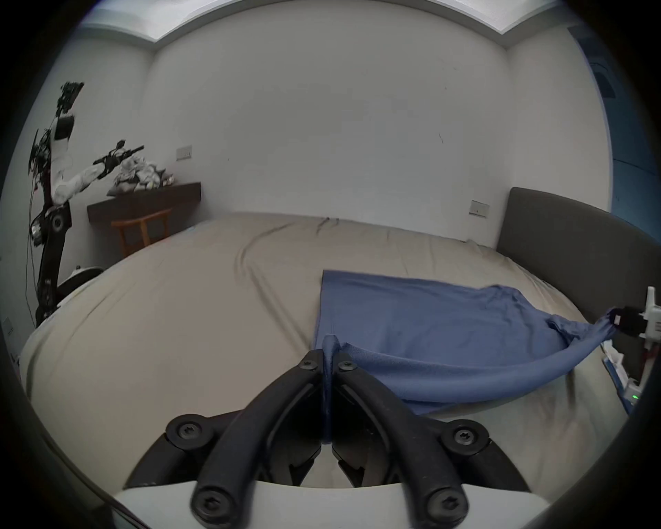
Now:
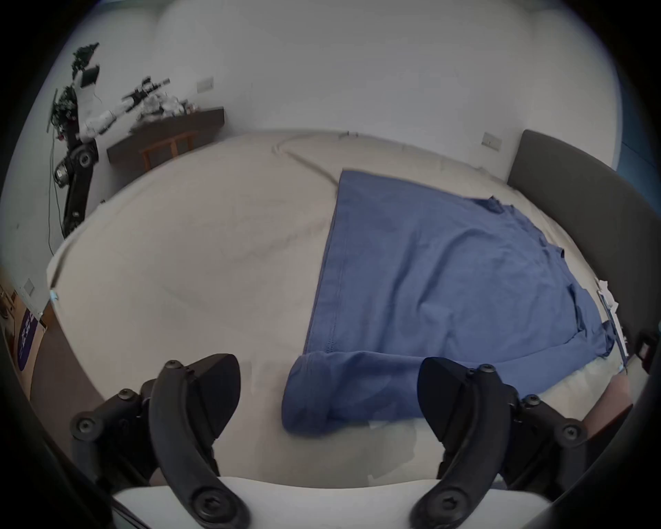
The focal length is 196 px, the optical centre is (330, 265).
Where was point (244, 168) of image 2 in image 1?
[196, 306]
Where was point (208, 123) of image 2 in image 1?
[184, 199]
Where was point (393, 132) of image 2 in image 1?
[375, 214]
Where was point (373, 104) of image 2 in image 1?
[353, 184]
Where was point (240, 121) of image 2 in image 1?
[217, 198]
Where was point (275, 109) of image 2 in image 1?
[252, 189]
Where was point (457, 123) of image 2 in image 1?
[442, 195]
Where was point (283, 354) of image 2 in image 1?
out of view
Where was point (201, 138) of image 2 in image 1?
[179, 212]
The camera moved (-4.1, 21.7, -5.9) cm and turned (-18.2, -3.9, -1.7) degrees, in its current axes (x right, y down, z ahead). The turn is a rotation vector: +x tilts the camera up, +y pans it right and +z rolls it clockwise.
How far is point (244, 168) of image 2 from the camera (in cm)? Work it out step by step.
In image 1: (196, 306)
Lens distortion: too large to triangulate
Estimated depth: about 44.4 cm
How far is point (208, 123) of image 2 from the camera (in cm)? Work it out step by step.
In image 1: (184, 199)
Lens distortion: too large to triangulate
Estimated depth: about 96.2 cm
